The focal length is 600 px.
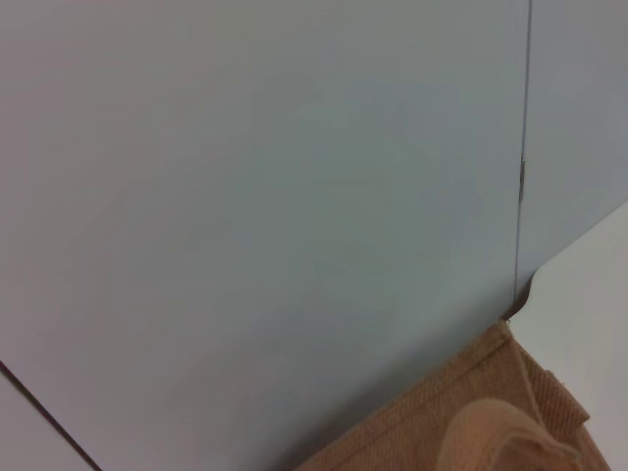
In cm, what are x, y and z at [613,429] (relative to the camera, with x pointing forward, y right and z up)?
(50.6, 25.7, -16.1)

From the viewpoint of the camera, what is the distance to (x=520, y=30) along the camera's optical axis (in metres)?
0.42

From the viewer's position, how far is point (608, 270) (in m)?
0.60

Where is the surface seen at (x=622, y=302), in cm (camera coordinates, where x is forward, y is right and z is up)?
(57.5, 30.0, -6.2)

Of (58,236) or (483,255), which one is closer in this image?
(58,236)

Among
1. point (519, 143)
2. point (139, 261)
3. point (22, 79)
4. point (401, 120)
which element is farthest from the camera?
point (519, 143)

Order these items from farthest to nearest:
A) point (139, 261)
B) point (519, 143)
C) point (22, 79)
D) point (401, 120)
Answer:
point (519, 143)
point (401, 120)
point (139, 261)
point (22, 79)

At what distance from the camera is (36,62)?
0.25 metres

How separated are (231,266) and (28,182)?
0.420 ft

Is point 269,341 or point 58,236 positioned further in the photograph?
point 269,341

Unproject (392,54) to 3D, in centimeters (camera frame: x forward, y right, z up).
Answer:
(36.2, 5.1, 11.1)

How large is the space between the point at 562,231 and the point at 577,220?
0.076 feet

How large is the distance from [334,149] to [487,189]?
0.579 feet

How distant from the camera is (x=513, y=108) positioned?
45.7cm

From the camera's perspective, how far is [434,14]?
1.202 ft

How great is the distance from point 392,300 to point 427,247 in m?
0.05

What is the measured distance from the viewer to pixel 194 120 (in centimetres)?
30.4

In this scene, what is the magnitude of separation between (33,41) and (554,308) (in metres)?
0.51

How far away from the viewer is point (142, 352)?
13.87 inches

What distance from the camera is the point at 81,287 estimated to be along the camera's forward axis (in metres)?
0.31

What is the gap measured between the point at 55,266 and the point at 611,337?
487mm

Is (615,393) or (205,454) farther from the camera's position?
(615,393)

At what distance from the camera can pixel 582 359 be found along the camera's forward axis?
0.55 m
